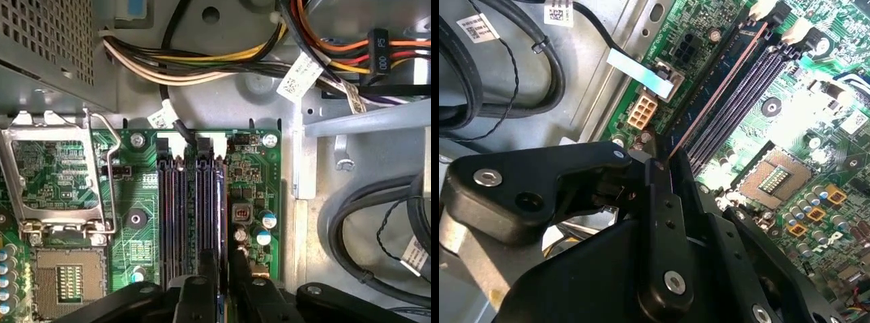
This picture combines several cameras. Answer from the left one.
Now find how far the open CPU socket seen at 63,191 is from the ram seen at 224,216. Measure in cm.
~8.9 cm
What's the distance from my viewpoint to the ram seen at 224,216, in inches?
Estimated at 6.5 in.
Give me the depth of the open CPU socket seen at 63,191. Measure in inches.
Maybe 6.7 in.
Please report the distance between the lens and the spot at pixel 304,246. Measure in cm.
Close to 19.6 cm.
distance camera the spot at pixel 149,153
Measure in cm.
Maybe 17.4 cm.
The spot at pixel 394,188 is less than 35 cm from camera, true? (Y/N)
Y
